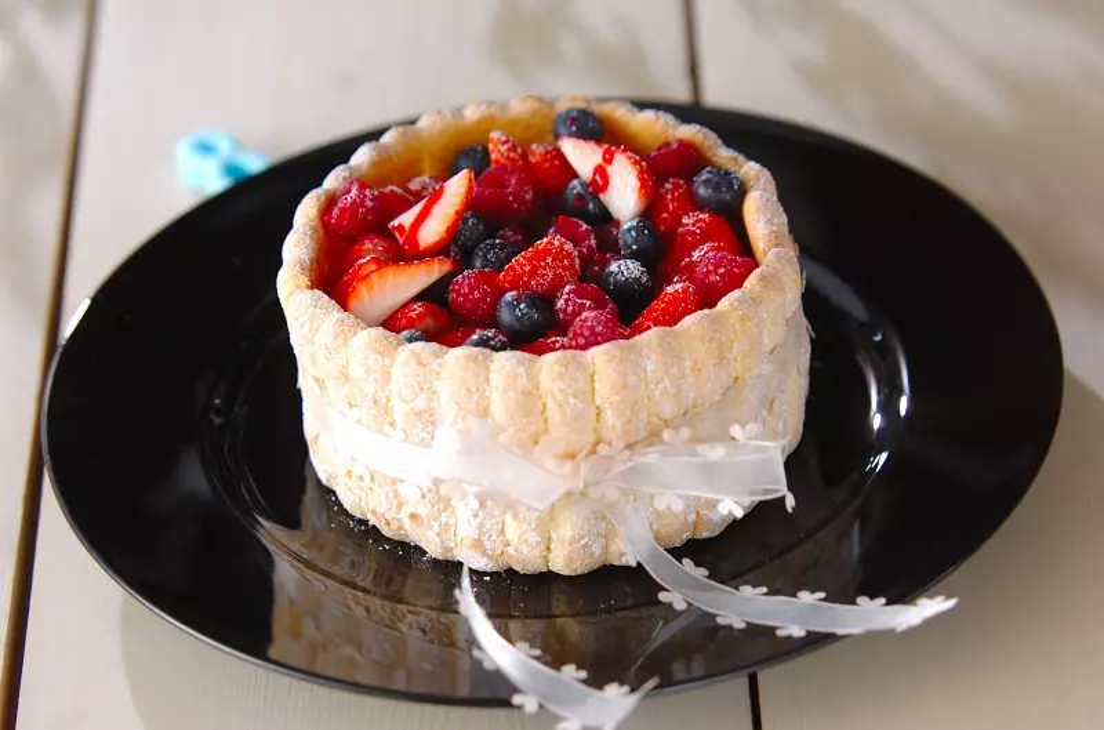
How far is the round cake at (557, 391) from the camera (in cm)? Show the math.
Edge pixels: (288, 337), (809, 337)
True size ~ 15.6 cm
Apparent size = 809 - 288 = 521 px
Focal length ~ 3670 px
Depth = focal length * true size / apparent size = 3670 * 15.6 / 521 = 109.9 cm
